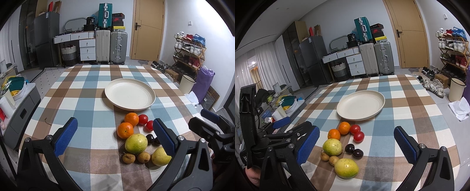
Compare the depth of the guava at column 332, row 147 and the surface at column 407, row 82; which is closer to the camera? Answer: guava at column 332, row 147
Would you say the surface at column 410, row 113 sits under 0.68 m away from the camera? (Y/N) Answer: Y
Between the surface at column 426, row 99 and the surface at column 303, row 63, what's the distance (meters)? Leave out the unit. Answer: 2.969
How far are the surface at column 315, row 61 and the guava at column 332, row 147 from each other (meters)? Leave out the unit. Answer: 2.390
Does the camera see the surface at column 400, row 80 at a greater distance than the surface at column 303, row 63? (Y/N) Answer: N
